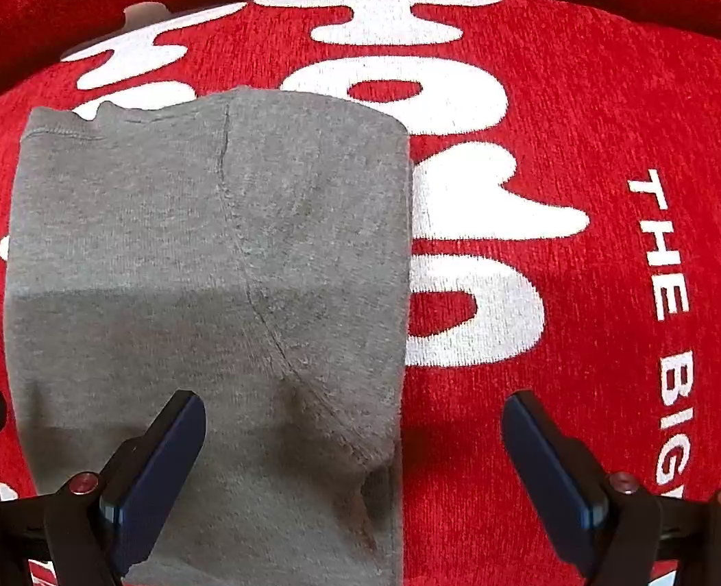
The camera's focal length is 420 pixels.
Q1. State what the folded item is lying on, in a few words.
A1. Red fabric with white lettering

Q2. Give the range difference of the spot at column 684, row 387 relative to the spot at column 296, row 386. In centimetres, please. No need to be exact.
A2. The spot at column 684, row 387 sits deeper in the scene than the spot at column 296, row 386, by 4 cm.

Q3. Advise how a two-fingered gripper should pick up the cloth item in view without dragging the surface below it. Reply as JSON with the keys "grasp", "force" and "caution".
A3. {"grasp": "pinch a raised fold or free edge of the cloth between the fingers", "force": "gentle but firm enough that the fabric does not slip", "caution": "avoid pinching the fabric underneath, and lift slowly because the folds may come open"}

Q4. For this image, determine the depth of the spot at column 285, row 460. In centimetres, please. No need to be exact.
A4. Seen from the camera, the spot at column 285, row 460 lies at a depth of 16 cm.

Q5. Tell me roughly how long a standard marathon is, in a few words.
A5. About 42.2 kilometres

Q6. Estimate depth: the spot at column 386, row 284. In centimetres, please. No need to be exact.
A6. Measured from the camera, the spot at column 386, row 284 is 18 cm away.

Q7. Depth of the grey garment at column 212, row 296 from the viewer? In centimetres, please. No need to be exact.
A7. The camera's distance to the grey garment at column 212, row 296 comes out to 17 cm.

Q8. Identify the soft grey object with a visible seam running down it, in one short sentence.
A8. It is a folded grey garment.

